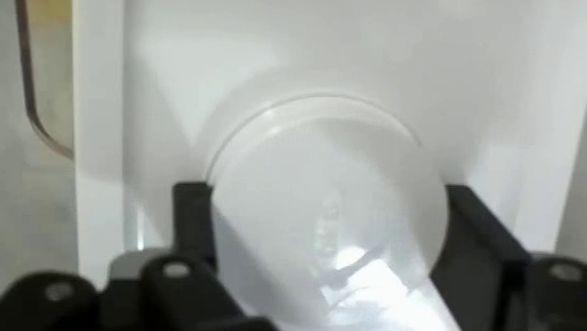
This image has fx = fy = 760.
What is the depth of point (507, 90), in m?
0.17
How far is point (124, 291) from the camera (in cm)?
12.7
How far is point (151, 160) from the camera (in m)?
0.18
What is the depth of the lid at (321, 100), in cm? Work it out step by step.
Real span ≈ 11.6 cm
Edge pixels: (74, 94), (584, 108)
Apparent span = √((584 - 74)² + (108 - 94)²) = 510 px
Distance = focal length × real span / apparent span = 760 × 11.6 / 510 = 17.3 cm
